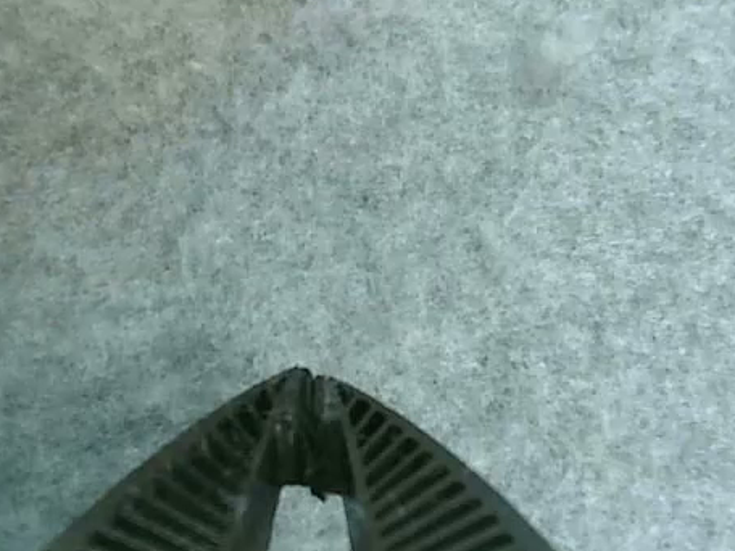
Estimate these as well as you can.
Of the two, the surface at (408, 434) and the surface at (719, 55), which is closest to the camera? Tell me briefly.
The surface at (408, 434), I think.

Range to the surface at (53, 306) in cm? Answer in a sentence.
It's 15.4 cm away.

What depth does the camera see the surface at (463, 166) at in cm? Tell me briefly.
Depth: 17.1 cm.

Estimate depth: the surface at (192, 76). (Unit: cm) Tell me briefly.
Roughly 17.3 cm from the viewpoint.

Is the surface at (671, 247) at less than 8 cm from the camera? Write 1 for yes and 0 for no.
0

How far is the surface at (719, 55) away from the surface at (192, 76) in cm? Tell me briefly.
roughly 13.3 cm

